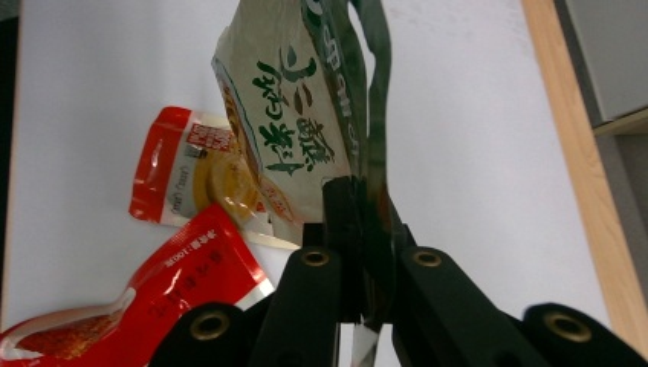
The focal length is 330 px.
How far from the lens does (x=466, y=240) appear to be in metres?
0.306

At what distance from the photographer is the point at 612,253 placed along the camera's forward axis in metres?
0.378

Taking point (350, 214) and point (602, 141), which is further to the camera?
point (602, 141)

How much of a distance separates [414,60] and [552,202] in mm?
207

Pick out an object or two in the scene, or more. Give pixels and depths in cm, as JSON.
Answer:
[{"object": "packet", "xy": [295, 130], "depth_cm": 10.9}]

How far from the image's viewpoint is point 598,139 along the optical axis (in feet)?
4.237

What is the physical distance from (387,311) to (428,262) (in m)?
0.014

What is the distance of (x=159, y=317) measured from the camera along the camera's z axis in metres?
0.203

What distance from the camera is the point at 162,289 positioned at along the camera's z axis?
20.8 cm

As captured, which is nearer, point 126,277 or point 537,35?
point 126,277

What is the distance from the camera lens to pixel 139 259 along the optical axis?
22.9cm

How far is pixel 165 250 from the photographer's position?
0.222 m

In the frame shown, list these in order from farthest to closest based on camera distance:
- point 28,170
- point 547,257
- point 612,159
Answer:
1. point 612,159
2. point 547,257
3. point 28,170

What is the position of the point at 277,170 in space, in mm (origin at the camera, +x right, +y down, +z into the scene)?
(-19, -5, 141)

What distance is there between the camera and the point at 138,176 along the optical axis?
226 mm

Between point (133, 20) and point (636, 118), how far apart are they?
4.974 feet

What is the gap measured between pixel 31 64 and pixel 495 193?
40.4cm

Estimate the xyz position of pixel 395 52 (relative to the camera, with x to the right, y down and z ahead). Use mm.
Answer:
(73, -132, 336)
